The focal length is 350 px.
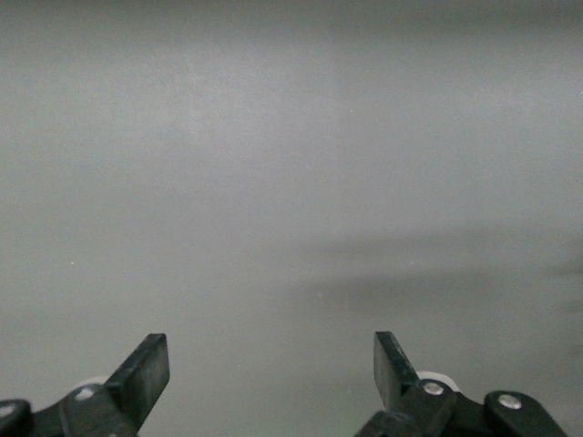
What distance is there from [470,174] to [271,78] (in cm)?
33.9

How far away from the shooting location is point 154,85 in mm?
522

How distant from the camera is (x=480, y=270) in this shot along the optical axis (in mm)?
574

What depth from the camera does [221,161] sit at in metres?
0.542

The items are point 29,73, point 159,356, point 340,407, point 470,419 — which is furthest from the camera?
point 340,407

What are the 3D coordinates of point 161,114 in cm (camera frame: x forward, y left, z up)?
(52.9, 20.0, 16.3)

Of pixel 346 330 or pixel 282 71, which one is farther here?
pixel 346 330

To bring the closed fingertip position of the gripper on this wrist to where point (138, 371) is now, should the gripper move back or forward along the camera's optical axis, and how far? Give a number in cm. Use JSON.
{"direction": "back", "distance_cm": 4.2}

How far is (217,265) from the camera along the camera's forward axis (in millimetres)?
569

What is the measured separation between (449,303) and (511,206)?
18.5 cm

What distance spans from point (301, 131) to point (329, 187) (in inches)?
3.71

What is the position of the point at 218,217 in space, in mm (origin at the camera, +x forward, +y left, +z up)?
(556, 120, 8)

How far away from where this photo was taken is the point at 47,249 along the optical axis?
563 millimetres

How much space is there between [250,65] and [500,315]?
0.569 metres

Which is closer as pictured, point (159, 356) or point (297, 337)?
point (159, 356)

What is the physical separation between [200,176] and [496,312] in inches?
21.02

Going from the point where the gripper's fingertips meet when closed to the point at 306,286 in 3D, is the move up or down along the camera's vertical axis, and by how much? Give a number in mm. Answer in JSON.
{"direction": "down", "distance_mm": 42}

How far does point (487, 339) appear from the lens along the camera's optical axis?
594 millimetres

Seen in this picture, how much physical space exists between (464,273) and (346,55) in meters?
0.390

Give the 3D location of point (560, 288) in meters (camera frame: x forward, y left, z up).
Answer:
(0.580, -0.442, -0.109)

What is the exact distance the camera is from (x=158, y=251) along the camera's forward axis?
0.565 meters

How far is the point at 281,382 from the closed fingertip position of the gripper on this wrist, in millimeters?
490

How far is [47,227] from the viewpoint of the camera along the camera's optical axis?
0.557 m

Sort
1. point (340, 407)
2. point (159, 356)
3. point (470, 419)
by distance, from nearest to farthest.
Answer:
point (470, 419) < point (159, 356) < point (340, 407)

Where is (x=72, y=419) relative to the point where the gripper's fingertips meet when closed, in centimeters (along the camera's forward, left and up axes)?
(-7.1, 4.9, 0.9)

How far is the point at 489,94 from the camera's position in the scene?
1.731 feet

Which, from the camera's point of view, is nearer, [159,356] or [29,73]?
[159,356]
